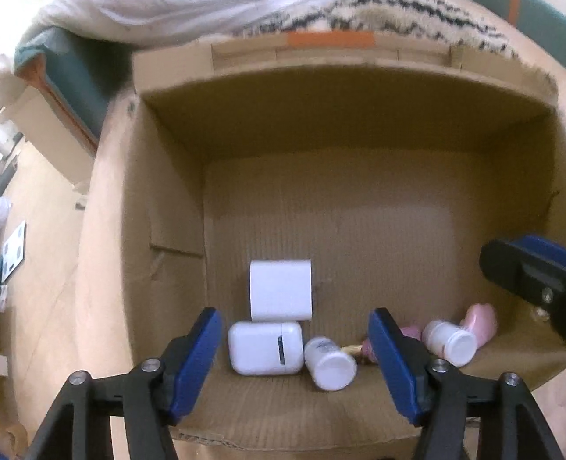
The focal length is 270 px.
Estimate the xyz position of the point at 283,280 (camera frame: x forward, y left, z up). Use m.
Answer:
(0.178, 0.000, -0.034)

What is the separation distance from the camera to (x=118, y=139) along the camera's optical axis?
13.23 inches

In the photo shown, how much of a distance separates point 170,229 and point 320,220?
11.1cm

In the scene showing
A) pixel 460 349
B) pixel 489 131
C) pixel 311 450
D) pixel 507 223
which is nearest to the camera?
pixel 311 450

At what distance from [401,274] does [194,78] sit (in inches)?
7.68

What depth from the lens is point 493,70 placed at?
0.167m

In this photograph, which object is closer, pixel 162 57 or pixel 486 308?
pixel 162 57

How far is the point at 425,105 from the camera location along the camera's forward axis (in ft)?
0.466

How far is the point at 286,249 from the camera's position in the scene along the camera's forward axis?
0.206m

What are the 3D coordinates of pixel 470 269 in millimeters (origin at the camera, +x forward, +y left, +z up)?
(190, -160, -32)

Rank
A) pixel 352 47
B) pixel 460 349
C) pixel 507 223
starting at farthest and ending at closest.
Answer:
pixel 352 47
pixel 507 223
pixel 460 349

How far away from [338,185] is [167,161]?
129 mm

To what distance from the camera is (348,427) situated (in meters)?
0.107

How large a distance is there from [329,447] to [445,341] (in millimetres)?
107

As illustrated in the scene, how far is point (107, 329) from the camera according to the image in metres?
0.214

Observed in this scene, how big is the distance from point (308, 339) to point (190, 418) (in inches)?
4.20

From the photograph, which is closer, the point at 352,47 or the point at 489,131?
the point at 489,131

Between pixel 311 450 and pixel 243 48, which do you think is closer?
pixel 311 450

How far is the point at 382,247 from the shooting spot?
20.0cm

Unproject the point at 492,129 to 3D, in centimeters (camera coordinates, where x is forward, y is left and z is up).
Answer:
(15.6, -16.4, 8.2)

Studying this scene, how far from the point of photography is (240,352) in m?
0.178

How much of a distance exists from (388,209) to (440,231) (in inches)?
1.96

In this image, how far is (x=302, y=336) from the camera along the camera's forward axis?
0.193 meters
